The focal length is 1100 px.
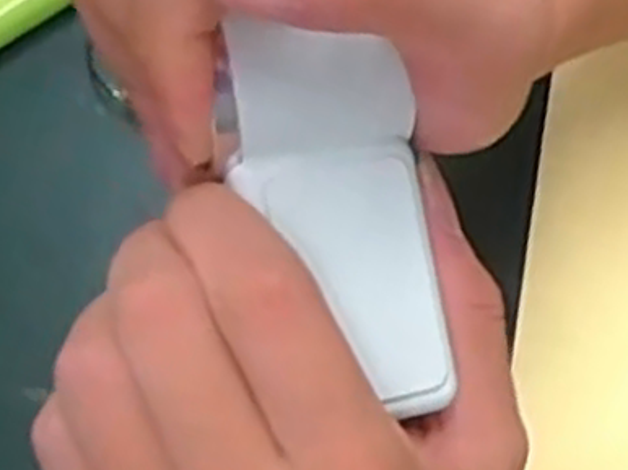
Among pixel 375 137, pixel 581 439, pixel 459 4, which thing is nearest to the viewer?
pixel 459 4

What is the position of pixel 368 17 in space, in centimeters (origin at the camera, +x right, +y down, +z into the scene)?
(0.9, -3.7, 18.8)

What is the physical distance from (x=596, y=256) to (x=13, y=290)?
0.586 ft

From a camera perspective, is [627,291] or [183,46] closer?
[183,46]

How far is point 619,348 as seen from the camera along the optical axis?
334 mm

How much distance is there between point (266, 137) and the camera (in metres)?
0.218

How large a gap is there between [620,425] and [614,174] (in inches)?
3.06

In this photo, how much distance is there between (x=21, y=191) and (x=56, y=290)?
1.30 inches

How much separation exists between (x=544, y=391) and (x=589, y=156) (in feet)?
0.245

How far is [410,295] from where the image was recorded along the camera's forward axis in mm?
226

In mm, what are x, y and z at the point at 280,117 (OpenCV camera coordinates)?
(-7, -23, 219)

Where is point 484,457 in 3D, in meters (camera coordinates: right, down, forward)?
(0.037, 0.048, 0.233)

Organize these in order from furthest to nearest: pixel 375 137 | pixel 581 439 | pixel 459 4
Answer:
pixel 581 439 > pixel 375 137 > pixel 459 4

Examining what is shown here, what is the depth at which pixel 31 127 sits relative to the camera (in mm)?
343

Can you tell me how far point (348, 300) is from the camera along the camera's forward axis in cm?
22.2

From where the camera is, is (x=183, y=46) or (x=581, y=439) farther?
(x=581, y=439)

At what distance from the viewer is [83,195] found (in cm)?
33.8

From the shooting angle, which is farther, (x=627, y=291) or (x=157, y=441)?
(x=627, y=291)

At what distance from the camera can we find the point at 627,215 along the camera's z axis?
34.1 centimetres

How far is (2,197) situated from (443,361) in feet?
0.560

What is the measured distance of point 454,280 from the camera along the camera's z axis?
234 mm

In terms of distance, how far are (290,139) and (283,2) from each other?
4.1 centimetres

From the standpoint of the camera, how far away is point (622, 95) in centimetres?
34.3
